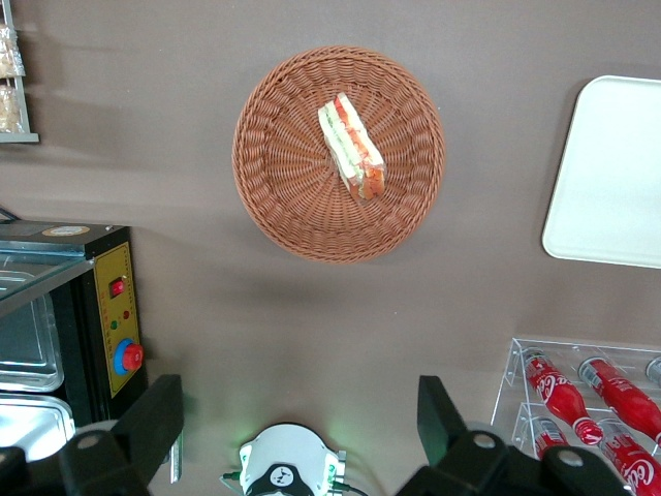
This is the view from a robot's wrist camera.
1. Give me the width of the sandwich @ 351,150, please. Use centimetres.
~5.2 cm
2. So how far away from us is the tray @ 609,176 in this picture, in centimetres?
~59.3 cm
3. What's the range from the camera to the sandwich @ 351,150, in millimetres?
~494 mm
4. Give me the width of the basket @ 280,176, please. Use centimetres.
~29.3 cm
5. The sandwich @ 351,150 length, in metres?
~0.149 m
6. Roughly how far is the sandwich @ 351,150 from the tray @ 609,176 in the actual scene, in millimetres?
~402 mm
